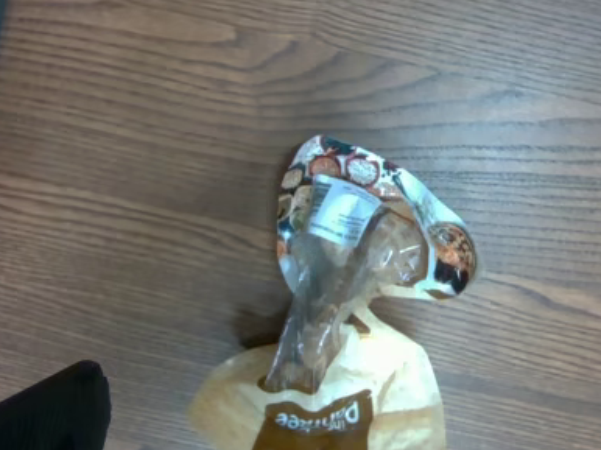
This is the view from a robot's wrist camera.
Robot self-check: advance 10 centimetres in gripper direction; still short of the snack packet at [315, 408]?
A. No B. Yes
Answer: B. Yes
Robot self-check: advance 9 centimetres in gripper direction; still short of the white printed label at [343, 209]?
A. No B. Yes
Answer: B. Yes
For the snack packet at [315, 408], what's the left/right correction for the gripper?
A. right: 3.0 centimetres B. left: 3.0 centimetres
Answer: B. left: 3.0 centimetres
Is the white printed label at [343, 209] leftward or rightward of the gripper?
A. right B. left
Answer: B. left
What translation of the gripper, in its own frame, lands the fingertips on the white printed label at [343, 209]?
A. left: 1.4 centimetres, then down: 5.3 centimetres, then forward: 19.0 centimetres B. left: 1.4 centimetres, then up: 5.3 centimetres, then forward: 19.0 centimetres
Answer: A. left: 1.4 centimetres, then down: 5.3 centimetres, then forward: 19.0 centimetres
